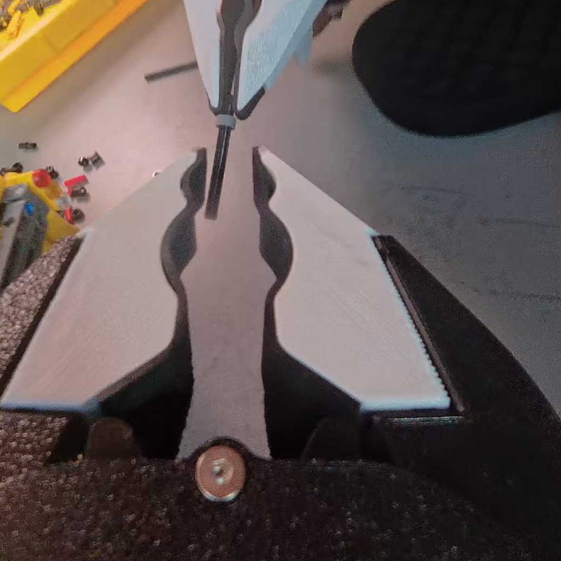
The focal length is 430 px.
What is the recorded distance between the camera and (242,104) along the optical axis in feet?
0.486

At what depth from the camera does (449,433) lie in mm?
69

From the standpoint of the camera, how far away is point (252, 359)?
0.215 metres

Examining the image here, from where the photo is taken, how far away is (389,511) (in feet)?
0.185

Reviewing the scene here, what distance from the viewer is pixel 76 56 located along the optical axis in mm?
351

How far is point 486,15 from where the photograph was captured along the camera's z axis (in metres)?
0.248

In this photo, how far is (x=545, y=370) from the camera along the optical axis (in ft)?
0.629

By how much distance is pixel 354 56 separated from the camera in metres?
0.271

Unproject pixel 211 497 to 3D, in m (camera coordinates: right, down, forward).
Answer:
(-0.009, 0.024, 0.056)

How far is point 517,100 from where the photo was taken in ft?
0.741

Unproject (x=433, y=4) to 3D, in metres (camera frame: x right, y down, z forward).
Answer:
(0.097, -0.181, 0.261)

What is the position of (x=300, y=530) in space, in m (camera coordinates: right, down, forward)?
(0.001, 0.026, 0.054)
